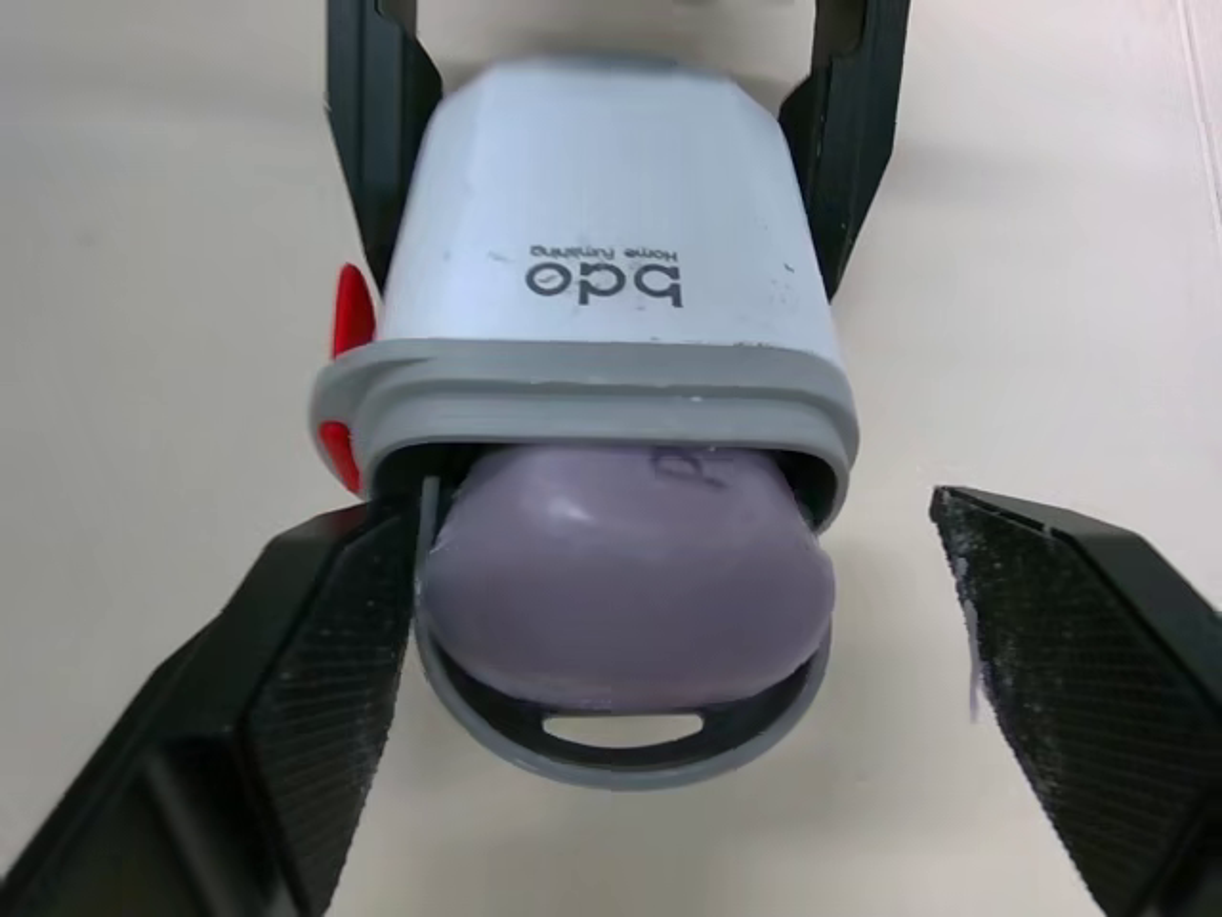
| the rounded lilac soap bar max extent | 1.9 in. |
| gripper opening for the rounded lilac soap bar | 1.2 in. |
